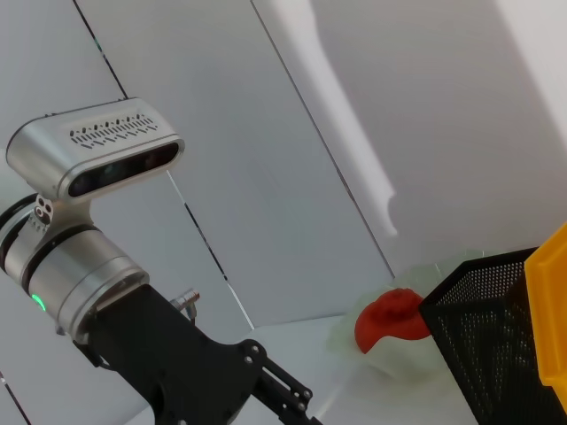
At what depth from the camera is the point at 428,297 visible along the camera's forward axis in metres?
0.397

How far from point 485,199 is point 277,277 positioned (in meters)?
0.422

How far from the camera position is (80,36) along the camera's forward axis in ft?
3.102

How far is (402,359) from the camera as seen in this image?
0.508 m

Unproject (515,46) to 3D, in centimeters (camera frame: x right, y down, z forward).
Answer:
(21.3, -15.9, 51.3)

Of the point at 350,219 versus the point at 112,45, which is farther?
the point at 112,45

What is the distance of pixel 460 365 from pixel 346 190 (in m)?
0.377

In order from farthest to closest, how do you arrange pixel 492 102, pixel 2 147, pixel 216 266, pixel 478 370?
pixel 216 266
pixel 2 147
pixel 492 102
pixel 478 370

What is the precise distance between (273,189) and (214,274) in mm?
271

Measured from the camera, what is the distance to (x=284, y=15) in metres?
0.676

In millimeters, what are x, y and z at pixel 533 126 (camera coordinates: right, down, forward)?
(240, -86, 532)

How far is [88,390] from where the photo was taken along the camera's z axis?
88.3 centimetres

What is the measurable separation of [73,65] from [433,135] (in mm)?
650

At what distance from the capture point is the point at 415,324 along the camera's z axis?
558mm

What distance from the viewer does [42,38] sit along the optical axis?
91.4 centimetres

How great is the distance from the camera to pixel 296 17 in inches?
26.22

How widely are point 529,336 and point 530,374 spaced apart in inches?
1.10

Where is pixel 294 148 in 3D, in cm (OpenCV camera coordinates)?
(0.7, -9.4, 76.4)

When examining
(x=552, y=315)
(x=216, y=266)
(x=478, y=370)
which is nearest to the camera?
(x=552, y=315)

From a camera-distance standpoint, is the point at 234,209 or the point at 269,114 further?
the point at 234,209

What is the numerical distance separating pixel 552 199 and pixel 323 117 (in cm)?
29.2

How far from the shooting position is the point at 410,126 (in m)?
0.623

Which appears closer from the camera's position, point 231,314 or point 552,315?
point 552,315
